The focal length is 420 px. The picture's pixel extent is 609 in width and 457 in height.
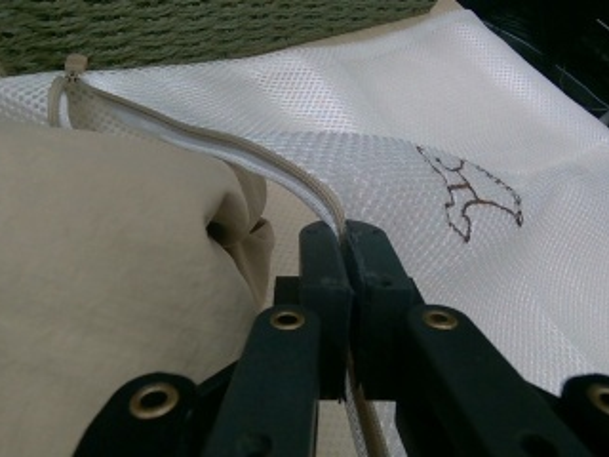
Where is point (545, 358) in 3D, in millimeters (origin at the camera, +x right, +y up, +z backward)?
(138, -75, -237)

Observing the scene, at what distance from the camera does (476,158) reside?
0.308 m

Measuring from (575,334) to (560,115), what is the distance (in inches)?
8.18

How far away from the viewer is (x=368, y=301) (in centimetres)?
7.7

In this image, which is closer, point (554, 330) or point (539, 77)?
point (554, 330)

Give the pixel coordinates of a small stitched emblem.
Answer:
[471, 195]

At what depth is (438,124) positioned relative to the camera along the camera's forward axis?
1.047ft

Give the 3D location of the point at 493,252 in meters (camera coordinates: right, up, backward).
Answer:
(0.118, -0.015, -0.258)

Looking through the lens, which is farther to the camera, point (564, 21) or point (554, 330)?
point (564, 21)

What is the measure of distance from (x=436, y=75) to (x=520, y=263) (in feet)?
0.589

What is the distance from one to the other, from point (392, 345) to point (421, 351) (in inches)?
0.55

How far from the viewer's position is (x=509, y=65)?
15.24 inches

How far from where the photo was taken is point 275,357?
6.2 centimetres

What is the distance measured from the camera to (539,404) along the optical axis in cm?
5.2

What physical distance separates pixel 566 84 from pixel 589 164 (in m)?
1.495

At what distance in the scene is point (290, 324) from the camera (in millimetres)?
73

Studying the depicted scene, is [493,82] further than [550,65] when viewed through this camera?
No

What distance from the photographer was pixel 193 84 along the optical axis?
28.3cm

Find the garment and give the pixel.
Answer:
[42,265]
